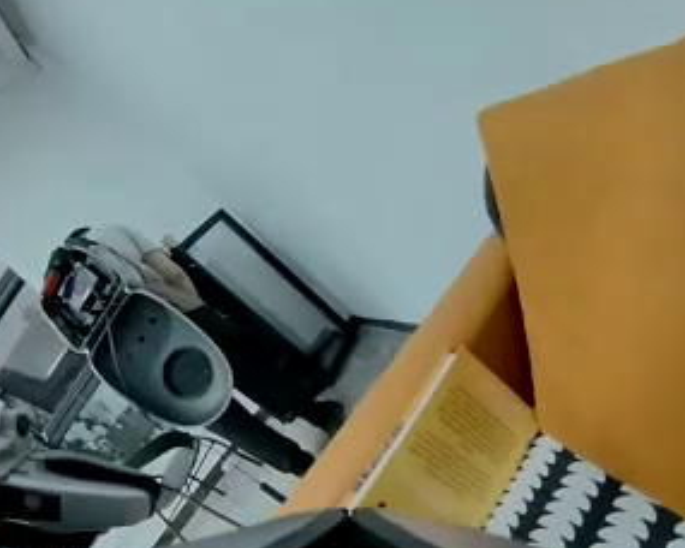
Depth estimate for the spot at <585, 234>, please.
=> 0.266 metres or so.
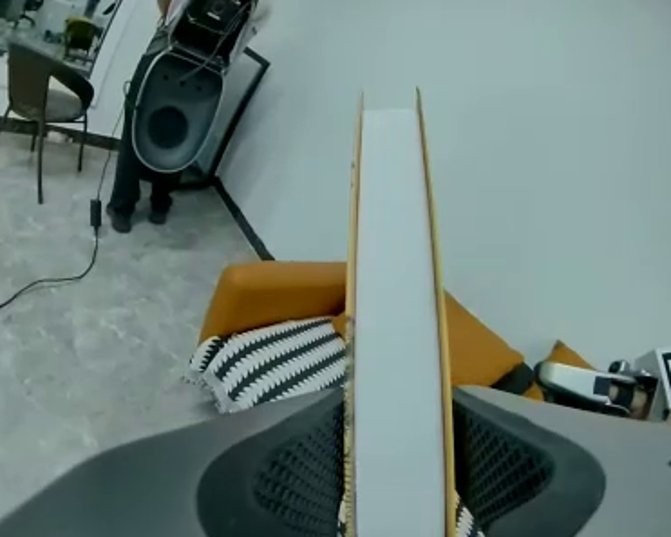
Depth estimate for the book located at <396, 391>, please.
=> 0.078 metres or so.
